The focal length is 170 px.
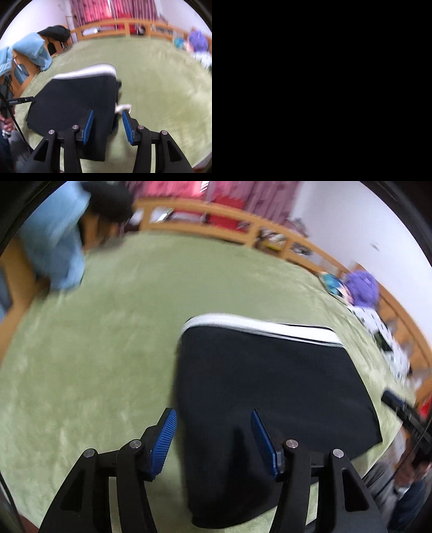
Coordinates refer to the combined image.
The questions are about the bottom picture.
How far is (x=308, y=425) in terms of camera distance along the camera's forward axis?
0.165m

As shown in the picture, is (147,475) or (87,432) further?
(87,432)

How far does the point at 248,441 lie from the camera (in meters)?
0.139

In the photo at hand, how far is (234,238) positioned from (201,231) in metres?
0.210

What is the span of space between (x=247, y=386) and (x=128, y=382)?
0.157 metres

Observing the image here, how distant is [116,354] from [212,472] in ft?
0.704

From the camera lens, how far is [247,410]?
0.528 ft

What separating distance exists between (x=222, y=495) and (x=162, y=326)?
27.3 cm

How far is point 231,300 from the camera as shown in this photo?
1.301ft

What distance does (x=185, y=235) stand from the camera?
710mm

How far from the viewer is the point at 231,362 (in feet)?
0.645

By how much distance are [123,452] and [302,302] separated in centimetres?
68.8

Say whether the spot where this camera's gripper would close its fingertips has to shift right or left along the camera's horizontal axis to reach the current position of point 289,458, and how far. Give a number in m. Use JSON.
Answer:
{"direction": "right", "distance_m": 0.037}

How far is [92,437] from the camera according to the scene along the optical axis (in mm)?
149

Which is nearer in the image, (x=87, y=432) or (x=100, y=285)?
(x=87, y=432)

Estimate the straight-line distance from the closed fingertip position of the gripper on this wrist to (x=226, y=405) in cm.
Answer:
3.4

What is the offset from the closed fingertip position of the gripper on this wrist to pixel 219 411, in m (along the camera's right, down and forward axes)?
(0.006, 0.006, 0.027)

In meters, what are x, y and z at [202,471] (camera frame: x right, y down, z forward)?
(-0.009, 0.090, 0.129)

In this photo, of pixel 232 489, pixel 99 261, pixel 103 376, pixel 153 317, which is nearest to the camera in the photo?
pixel 232 489

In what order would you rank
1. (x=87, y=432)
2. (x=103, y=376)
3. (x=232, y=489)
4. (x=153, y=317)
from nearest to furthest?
1. (x=232, y=489)
2. (x=87, y=432)
3. (x=103, y=376)
4. (x=153, y=317)

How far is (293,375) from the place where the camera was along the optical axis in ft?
0.676

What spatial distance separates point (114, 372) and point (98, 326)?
0.394ft

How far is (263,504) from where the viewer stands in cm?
10.4

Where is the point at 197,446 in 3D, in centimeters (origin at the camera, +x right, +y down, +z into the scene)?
(-1.5, 7.1, 14.2)

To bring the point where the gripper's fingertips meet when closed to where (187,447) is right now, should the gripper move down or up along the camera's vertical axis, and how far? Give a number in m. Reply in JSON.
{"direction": "down", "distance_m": 0.041}

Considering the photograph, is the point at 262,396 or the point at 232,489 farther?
the point at 262,396

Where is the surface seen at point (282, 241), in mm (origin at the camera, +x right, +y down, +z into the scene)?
(760, -1421, 1328)
